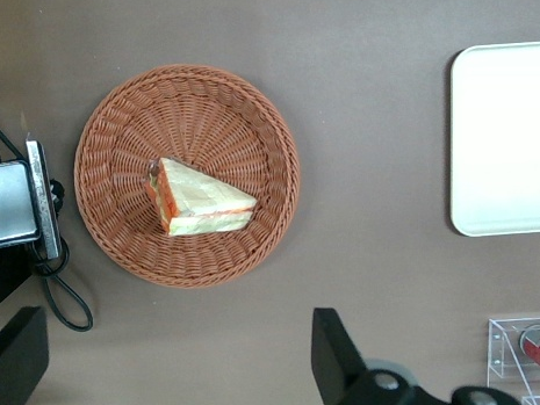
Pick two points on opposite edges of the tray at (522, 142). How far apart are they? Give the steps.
Real size: about 26.6 cm
Edges: (517, 43), (517, 233)
Apparent size = 233 - 43 = 190 px
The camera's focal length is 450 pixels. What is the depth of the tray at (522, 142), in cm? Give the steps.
Distance = focal length * real size / apparent size = 450 * 26.6 / 190 = 63.0 cm
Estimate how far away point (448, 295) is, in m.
0.659
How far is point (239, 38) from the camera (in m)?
0.610
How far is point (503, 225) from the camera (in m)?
0.640
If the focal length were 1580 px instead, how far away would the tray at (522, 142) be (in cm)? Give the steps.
Distance = focal length * real size / apparent size = 1580 * 26.6 / 190 = 221.2 cm
